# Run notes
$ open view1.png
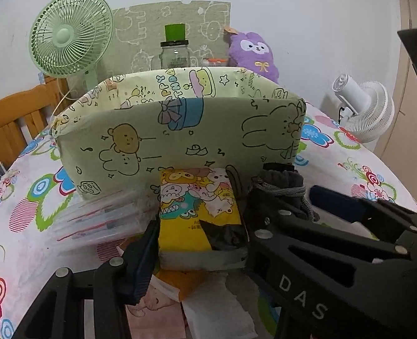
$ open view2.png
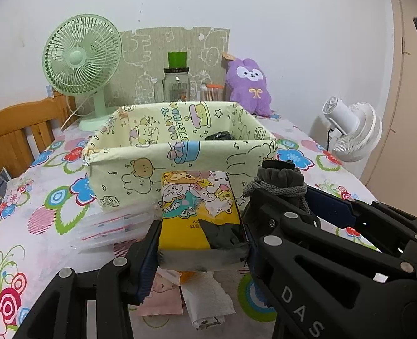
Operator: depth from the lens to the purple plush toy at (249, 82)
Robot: 0.540 metres.
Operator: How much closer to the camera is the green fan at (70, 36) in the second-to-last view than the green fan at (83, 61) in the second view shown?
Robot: 0.073 metres.
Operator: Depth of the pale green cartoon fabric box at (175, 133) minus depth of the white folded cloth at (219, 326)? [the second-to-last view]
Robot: 0.041 metres.
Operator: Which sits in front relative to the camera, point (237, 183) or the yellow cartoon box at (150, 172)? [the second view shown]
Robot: The yellow cartoon box at (150, 172).
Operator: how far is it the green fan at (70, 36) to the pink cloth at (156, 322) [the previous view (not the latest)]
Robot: 0.475 metres.
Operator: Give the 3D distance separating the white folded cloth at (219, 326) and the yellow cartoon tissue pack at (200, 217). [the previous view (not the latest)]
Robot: 0.066 metres.
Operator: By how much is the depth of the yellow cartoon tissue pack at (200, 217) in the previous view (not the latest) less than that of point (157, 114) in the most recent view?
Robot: 0.184 metres.
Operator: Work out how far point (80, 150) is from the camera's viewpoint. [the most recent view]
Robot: 0.361 metres.
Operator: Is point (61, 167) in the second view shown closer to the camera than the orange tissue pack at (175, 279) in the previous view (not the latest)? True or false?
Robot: False.
